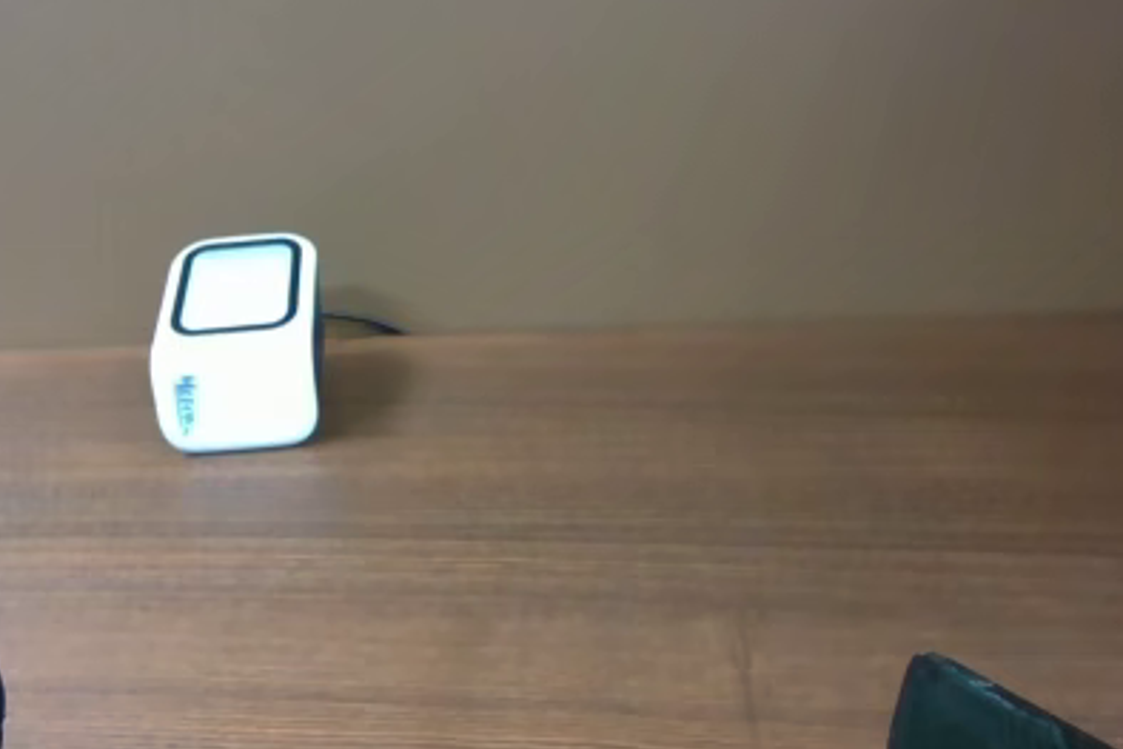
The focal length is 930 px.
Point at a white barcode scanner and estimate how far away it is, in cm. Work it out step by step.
Position in the image: (237, 337)
Endpoints: (152, 343), (320, 343)
Span in the image = 320 − 152 = 168 px
Real span ≈ 9.4 cm
Distance = focal length × real span / span in the image = 930 × 9.4 / 168 = 52.0 cm
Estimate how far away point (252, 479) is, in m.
0.492
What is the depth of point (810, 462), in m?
0.465
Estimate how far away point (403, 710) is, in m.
0.339
